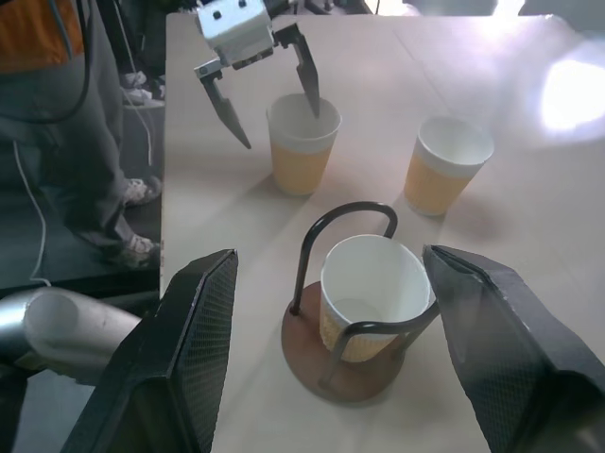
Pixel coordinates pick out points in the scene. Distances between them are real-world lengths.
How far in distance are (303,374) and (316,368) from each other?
0.034ft

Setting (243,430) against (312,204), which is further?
(312,204)

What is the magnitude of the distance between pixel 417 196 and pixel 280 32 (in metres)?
0.21

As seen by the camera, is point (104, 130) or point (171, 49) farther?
point (104, 130)

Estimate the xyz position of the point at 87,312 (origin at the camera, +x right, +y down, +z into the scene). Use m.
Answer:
(-0.240, 0.100, 0.425)

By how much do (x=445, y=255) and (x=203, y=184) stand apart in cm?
34.2

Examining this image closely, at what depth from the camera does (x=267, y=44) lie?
269 millimetres

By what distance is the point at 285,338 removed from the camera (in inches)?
11.70

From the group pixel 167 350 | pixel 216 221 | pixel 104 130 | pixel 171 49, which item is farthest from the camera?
pixel 104 130

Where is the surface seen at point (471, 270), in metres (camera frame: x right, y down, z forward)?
(0.037, 0.010, 0.079)

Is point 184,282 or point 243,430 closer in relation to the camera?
point 184,282

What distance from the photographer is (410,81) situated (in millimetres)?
579

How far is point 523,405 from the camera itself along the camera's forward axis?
0.207 feet

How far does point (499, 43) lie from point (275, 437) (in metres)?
0.76

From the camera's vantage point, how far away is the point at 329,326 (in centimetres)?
24.7

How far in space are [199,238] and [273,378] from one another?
14.9cm

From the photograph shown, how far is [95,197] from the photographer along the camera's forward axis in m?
0.87

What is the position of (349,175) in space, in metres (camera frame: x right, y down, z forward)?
(0.061, -0.059, 0.433)

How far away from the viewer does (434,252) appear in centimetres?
9.5

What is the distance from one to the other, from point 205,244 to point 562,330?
32.4cm

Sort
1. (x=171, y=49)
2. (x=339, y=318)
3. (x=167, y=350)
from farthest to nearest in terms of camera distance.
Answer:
(x=171, y=49) > (x=339, y=318) > (x=167, y=350)

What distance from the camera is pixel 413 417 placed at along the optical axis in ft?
0.93

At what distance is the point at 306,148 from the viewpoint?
0.35 m
